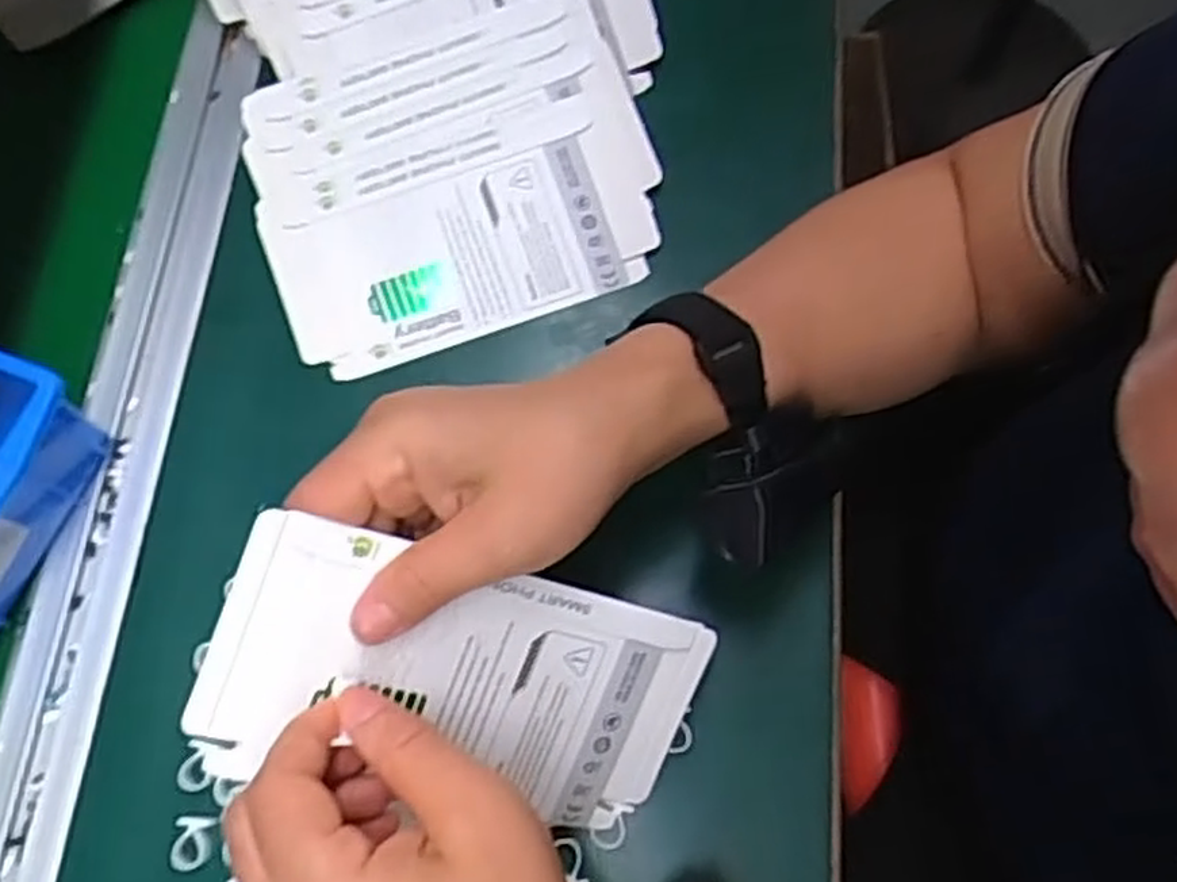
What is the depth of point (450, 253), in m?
0.45
